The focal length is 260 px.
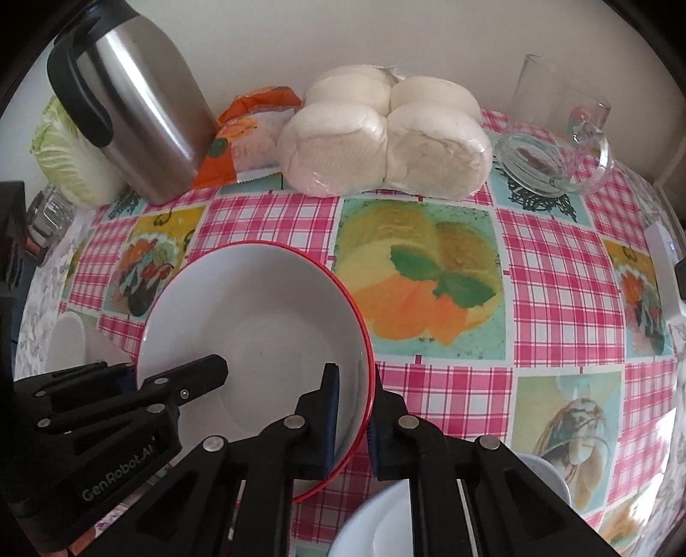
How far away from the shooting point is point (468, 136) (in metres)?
0.12

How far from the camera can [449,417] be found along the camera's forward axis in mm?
132

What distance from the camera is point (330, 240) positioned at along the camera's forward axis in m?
0.18

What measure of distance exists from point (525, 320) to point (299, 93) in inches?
14.53

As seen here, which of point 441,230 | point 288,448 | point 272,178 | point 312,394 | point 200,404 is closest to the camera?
point 288,448

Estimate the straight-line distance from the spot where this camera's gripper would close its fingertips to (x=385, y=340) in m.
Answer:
0.03

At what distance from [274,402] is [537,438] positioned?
0.545 feet

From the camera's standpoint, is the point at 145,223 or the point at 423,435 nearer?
the point at 423,435

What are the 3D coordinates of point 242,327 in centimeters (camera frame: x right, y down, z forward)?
(-6.3, 1.5, 15.0)

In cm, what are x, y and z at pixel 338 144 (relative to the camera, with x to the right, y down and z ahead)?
(-0.6, -9.6, 14.0)

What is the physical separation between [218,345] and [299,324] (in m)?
0.05

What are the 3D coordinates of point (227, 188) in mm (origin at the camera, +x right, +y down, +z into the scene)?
(-113, -108, 214)

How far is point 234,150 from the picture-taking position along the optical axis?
0.18m

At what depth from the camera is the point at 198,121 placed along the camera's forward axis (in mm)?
189

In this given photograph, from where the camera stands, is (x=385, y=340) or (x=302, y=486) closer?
(x=302, y=486)

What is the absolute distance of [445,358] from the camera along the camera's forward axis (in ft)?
0.47

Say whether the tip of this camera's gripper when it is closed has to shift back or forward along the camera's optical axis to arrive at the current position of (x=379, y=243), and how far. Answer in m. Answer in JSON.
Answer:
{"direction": "forward", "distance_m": 0.043}

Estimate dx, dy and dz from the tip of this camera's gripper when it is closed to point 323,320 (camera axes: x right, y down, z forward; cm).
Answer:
(-1.3, -2.7, 0.1)

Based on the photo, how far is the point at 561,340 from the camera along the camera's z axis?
0.440 ft

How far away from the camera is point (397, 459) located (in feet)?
0.22

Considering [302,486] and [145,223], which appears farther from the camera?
[145,223]

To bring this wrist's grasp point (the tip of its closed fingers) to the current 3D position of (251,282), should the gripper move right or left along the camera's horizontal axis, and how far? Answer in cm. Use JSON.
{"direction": "left", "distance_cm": 5.2}

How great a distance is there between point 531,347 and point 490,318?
0.114 feet

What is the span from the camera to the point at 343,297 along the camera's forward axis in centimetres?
9.8

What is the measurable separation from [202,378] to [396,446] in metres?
0.10

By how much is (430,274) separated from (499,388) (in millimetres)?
83

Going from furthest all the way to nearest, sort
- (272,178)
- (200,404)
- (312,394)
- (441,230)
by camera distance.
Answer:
(272,178) > (441,230) > (200,404) > (312,394)
